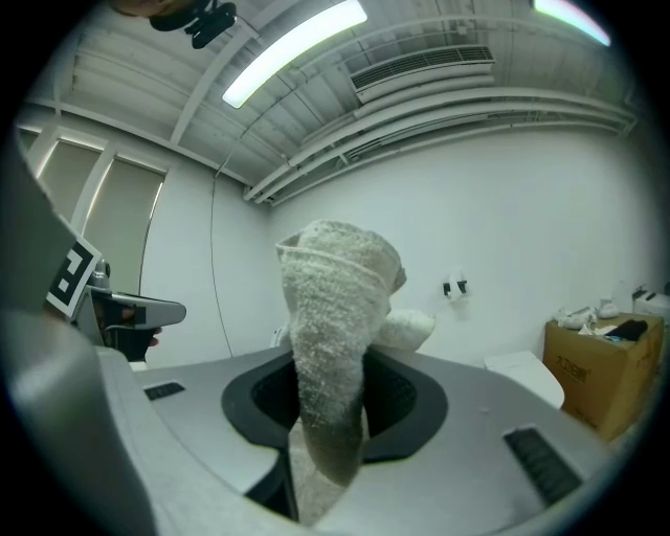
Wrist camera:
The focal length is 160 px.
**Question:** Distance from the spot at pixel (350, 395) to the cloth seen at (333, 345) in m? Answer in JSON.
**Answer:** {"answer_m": 0.03}

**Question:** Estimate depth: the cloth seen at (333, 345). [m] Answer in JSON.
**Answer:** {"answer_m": 0.07}

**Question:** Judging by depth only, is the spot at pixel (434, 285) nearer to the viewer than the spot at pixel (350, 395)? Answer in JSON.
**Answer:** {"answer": false}

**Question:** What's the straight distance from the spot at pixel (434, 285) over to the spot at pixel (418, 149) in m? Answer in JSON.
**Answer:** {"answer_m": 1.47}

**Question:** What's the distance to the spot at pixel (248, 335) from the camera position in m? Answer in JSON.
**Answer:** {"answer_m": 1.83}

